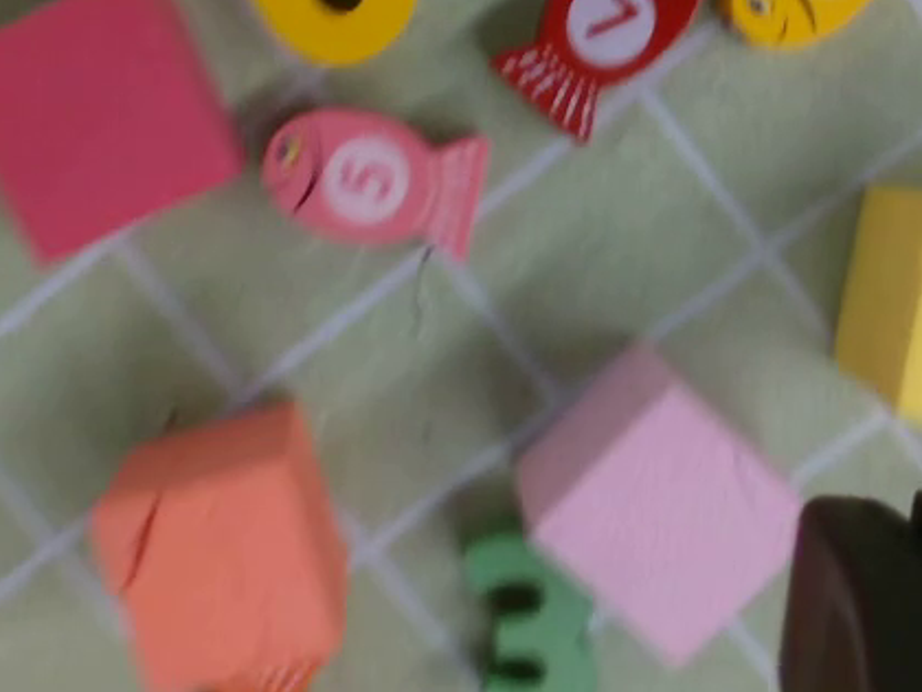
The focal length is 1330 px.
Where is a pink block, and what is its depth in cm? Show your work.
Pixel: (642, 495)
Edge pixels: (562, 417), (752, 597)
Apparent span = sqrt((752 - 562)^2 + (597 - 417)^2) = 262 px
True span ≈ 4.6 cm
Depth = focal length * true span / apparent span = 1330 * 4.6 / 262 = 23.4 cm
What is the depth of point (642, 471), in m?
0.226
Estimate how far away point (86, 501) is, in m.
0.265
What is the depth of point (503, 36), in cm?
24.9
